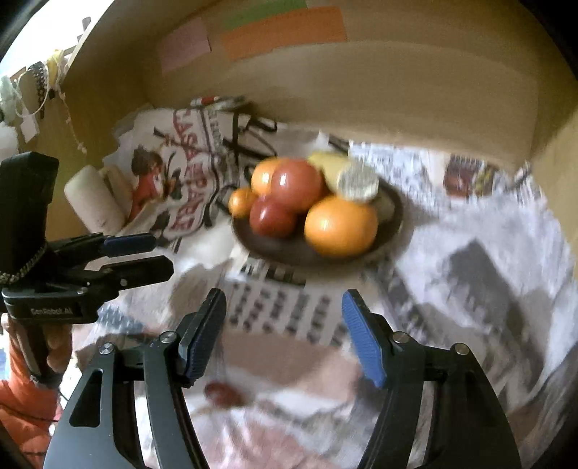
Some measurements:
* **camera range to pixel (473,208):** 8.6 in
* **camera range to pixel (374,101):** 10.5 in
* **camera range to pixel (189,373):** 2.3 in
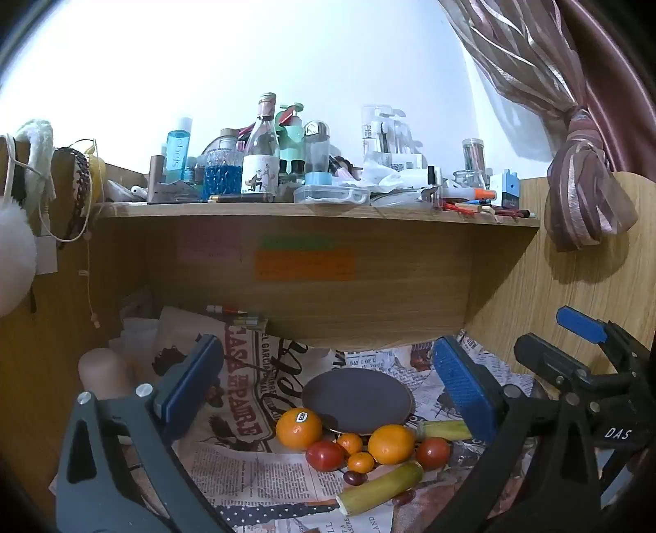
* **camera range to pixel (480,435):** 2.4 in
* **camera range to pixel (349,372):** 19.2 in
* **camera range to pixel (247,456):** 10.4 in
